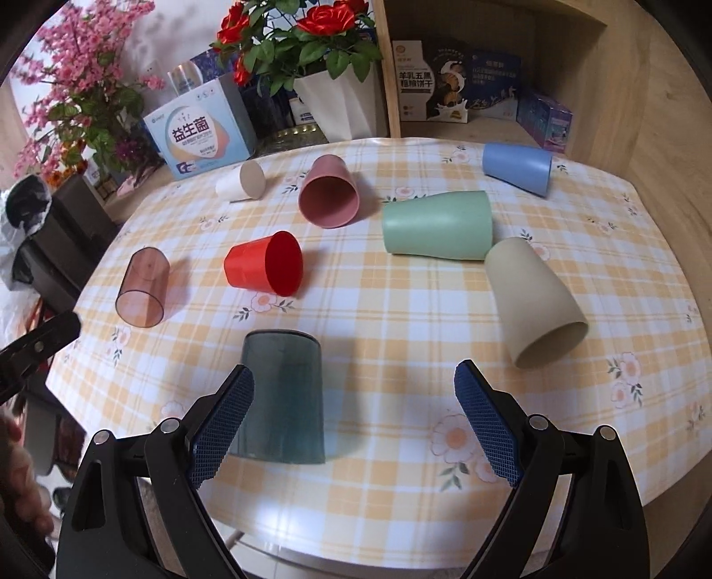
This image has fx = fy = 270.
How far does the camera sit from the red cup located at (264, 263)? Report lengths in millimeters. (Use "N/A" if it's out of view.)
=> 237
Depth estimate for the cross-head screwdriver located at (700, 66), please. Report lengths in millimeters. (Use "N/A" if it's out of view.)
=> N/A
